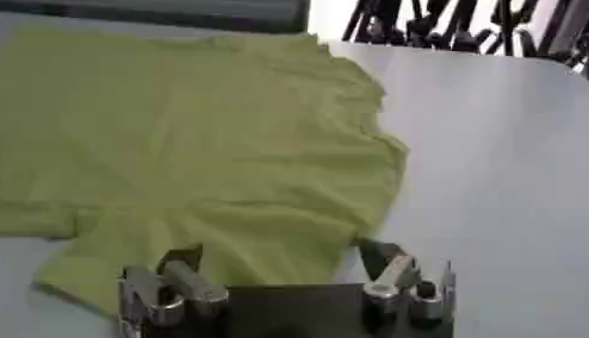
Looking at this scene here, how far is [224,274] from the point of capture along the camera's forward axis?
0.228 metres

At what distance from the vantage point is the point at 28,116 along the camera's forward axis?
35.7cm

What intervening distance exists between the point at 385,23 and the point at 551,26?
549mm

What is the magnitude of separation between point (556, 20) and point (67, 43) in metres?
1.335

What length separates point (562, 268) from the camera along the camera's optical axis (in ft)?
0.816

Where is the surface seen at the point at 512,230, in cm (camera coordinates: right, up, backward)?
(14.7, -4.2, -27.4)

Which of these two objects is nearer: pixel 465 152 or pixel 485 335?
pixel 485 335

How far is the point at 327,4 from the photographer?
1.447m

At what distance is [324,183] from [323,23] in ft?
4.292

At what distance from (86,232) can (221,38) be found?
0.394m

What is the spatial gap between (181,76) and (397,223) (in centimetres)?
30.1

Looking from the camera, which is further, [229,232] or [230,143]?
[230,143]

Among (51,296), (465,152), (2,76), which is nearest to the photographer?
(51,296)

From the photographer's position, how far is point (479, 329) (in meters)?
0.210

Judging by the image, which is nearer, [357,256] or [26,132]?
[357,256]

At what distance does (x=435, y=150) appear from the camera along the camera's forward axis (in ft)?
1.152

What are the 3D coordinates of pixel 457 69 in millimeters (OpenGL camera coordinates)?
(209, 128, -518)

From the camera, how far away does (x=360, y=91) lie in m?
0.440

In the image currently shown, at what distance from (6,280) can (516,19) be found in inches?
57.52

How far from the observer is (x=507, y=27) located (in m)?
1.223

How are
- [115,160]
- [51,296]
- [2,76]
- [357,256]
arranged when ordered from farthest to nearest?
[2,76], [115,160], [357,256], [51,296]

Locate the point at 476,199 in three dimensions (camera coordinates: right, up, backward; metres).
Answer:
(0.134, -0.022, -0.299)

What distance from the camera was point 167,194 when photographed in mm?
278
